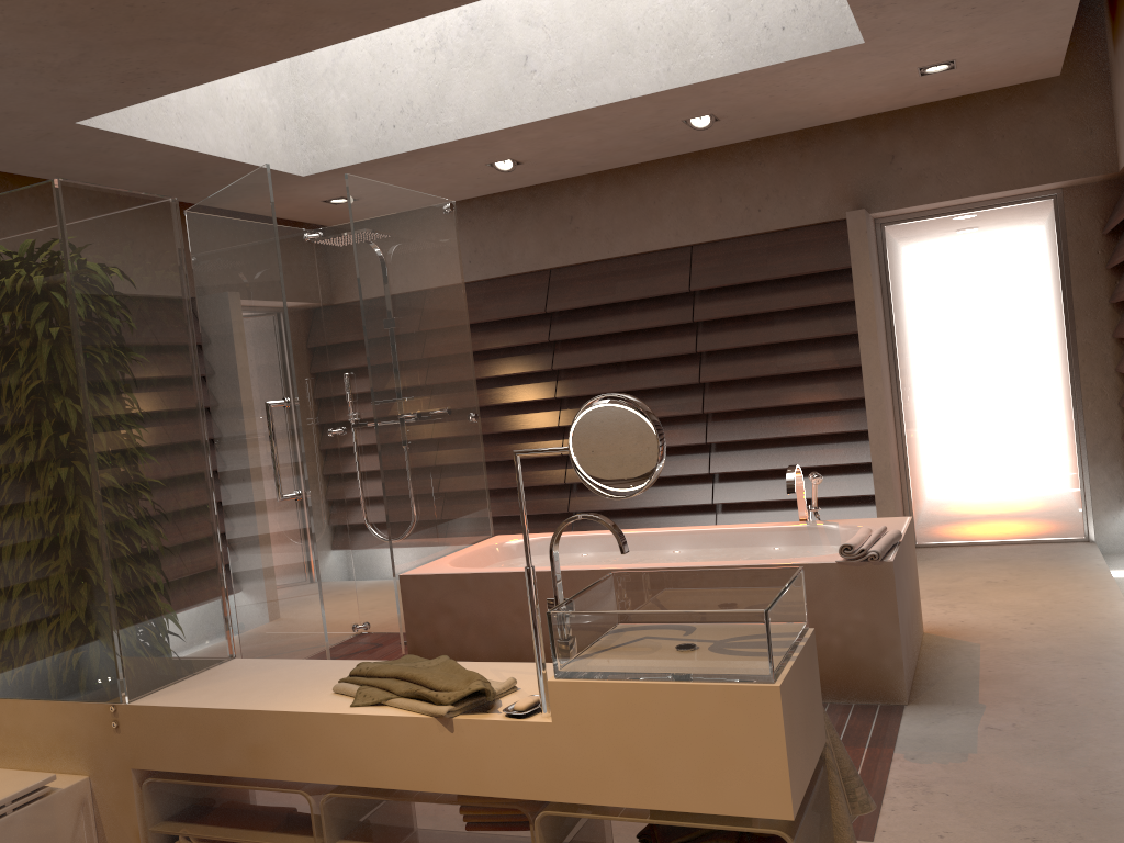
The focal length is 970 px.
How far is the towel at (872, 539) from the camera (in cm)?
350.1
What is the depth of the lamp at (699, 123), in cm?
503.7
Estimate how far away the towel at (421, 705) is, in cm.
206.7
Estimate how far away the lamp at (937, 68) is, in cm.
456.9
